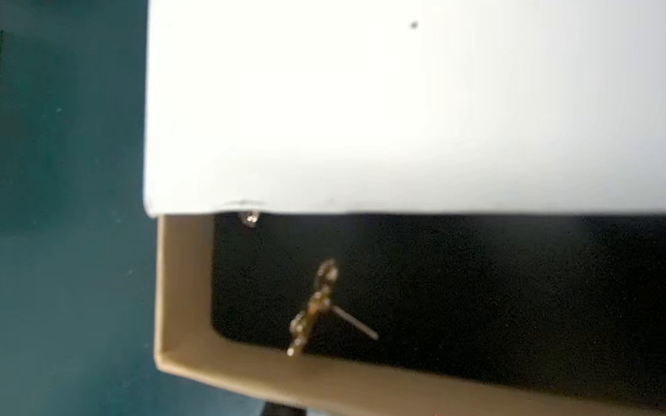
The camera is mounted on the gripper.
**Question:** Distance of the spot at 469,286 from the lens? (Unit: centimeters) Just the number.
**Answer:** 10.2

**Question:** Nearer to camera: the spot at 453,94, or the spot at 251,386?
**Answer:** spot at 453,94

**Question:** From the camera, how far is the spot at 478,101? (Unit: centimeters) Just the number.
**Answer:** 6.5

